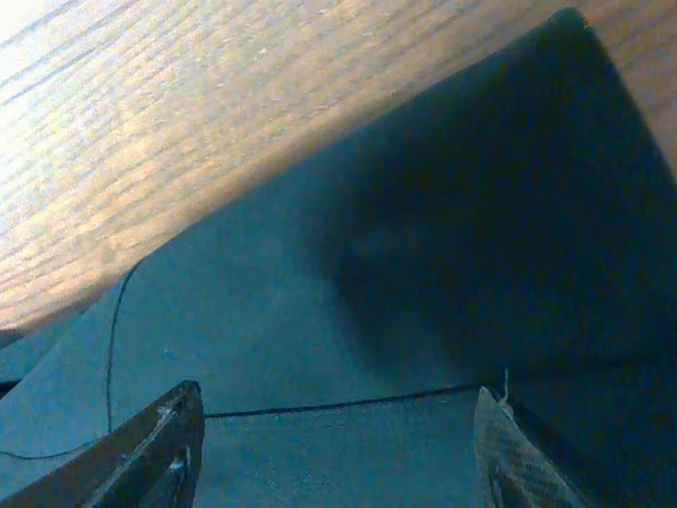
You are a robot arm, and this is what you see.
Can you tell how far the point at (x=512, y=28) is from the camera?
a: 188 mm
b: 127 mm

b

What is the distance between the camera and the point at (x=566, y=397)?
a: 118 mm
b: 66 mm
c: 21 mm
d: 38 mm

a

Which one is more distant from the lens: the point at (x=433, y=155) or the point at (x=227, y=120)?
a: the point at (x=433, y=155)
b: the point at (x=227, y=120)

b

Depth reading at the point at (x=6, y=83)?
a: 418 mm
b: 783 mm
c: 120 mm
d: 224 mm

d

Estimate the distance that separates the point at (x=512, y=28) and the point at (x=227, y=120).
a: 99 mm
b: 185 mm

a

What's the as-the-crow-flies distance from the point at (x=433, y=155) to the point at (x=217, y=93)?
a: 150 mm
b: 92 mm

b

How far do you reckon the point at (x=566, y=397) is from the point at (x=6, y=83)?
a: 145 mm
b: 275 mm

b

